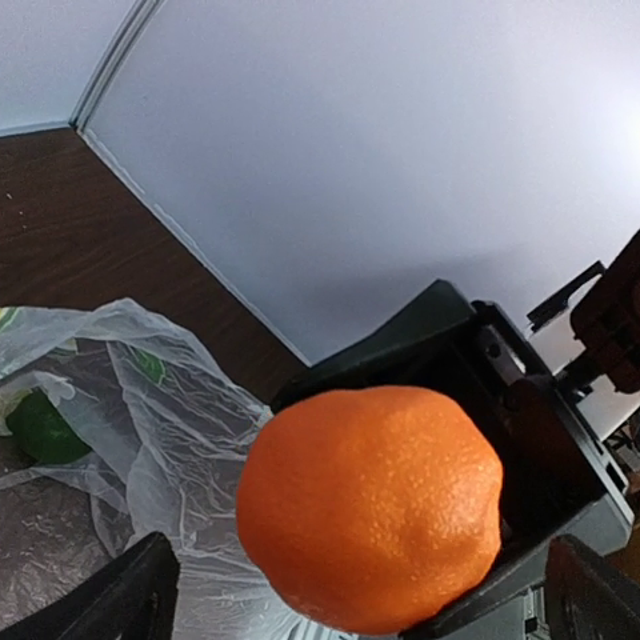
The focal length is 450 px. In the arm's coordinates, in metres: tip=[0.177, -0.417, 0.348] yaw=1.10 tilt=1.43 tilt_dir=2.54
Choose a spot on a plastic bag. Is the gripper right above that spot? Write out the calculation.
Plastic bag: pixel (139, 390)
Spot straight below the gripper: (361, 565)
Offset right in the image ≈ -0.049 m
Offset up in the image ≈ 0.160 m
Image right, in the arm's axes = (cos(yaw), sin(yaw)) = (cos(1.10), sin(1.10)) = (0.454, 0.891)
Image up, in the arm's axes = (-sin(yaw), cos(yaw)) = (-0.891, 0.454)
Move = offset right · image right + offset up · image up = -0.049 · (0.454, 0.891) + 0.160 · (-0.891, 0.454) = (-0.165, 0.029) m
Goal = tip + move = (0.177, -0.417) + (-0.165, 0.029) = (0.012, -0.388) m
Distance to move = √((-0.165)² + 0.029²) = 0.168 m
Lined up (within 0.02 m)? 0.168 ≥ 0.02, so no
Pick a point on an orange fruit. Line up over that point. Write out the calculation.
Orange fruit: pixel (367, 496)
Spot straight below the gripper: (361, 565)
Offset right in the image ≈ -0.011 m
Offset up in the image ≈ 0.008 m
Image right, in the arm's axes = (cos(yaw), sin(yaw)) = (cos(1.10), sin(1.10)) = (0.454, 0.891)
Image up, in the arm's axes = (-sin(yaw), cos(yaw)) = (-0.891, 0.454)
Move = offset right · image right + offset up · image up = -0.011 · (0.454, 0.891) + 0.008 · (-0.891, 0.454) = (-0.012, -0.006) m
Goal = tip + move = (0.177, -0.417) + (-0.012, -0.006) = (0.165, -0.423) m
Distance to move = √((-0.012)² + (-0.006)²) = 0.013 m
Already lined up (within 0.02 m)? 0.013 < 0.02, so yes
